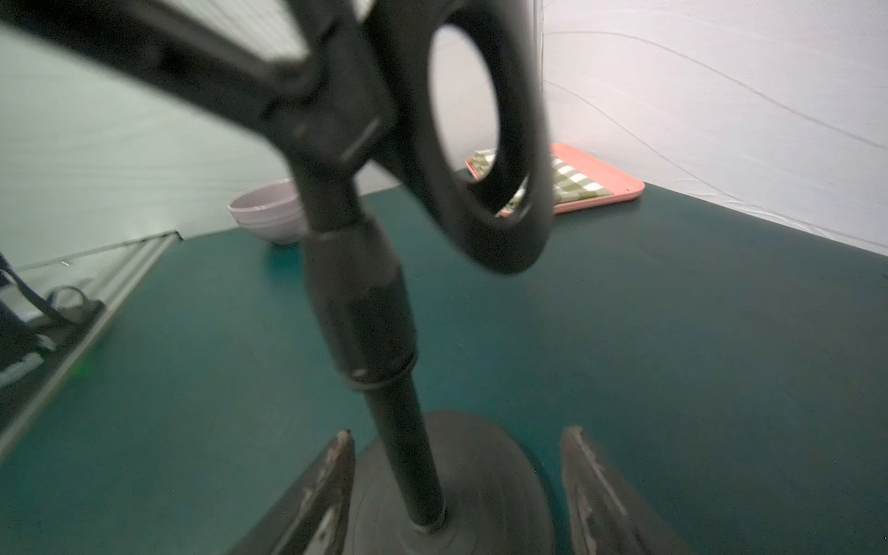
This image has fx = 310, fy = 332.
Q1. Looking at this wrist-camera photo, should the end effector go up or down to be pointed right at the U-shaped clip at (495,250)?
A1. up

Q2. Give the lateral move that would center the gripper on the microphone stand at (361,298).
A2. left 0.023 metres

Q3. teleop check: sideways distance from claw to the U-shaped clip at (495,250)?
A3. right 0.009 metres

Q4. how much further forward from the gripper tips to the lilac bowl at (266,211)
A4. 0.344 metres

Q5. Left/right offset of the lilac bowl at (266,211) with respect to the end effector?
A5. left 0.253 metres

